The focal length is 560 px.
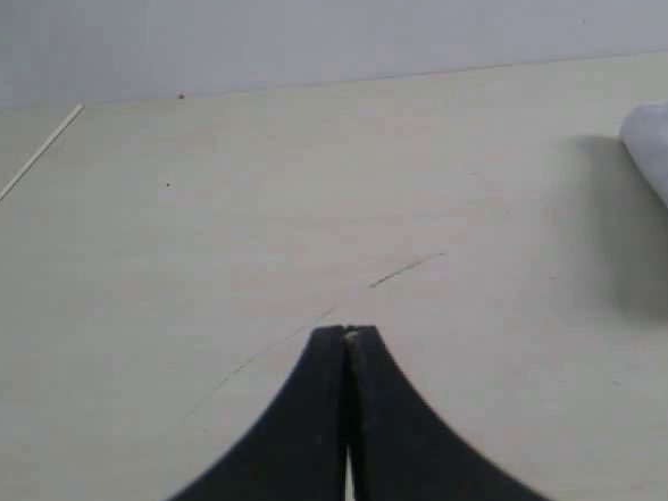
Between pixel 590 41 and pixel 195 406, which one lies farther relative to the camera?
pixel 590 41

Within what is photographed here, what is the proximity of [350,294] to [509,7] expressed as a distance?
0.412 metres

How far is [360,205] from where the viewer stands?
45.7 cm

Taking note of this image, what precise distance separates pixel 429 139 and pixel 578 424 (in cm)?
30.9

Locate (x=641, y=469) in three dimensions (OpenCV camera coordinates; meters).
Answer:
(0.142, 0.101, 0.266)

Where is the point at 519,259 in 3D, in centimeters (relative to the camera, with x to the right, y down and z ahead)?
(12.8, 0.6, 38.8)

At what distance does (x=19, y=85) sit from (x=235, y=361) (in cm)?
53.4

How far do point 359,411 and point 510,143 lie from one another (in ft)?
1.517

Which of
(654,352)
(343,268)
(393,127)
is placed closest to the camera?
(654,352)

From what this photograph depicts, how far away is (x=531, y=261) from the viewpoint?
38.4 centimetres

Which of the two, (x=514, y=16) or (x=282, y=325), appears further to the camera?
(x=514, y=16)

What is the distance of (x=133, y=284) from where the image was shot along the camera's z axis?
41.2 centimetres

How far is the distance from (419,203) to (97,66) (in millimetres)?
445

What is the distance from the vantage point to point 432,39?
24.70 inches

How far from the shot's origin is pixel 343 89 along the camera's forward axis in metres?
0.645

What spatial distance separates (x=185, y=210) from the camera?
0.481 meters

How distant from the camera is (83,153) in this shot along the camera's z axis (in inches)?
23.06

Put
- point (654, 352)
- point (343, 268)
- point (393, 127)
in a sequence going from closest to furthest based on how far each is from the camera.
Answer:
point (654, 352)
point (343, 268)
point (393, 127)

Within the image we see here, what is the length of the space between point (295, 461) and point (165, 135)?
579mm

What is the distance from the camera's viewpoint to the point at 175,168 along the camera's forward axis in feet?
1.770

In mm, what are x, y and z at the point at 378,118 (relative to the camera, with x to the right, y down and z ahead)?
(47, -137, 574)

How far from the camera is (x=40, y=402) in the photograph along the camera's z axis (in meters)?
0.338

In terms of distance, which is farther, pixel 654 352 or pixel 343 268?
pixel 343 268
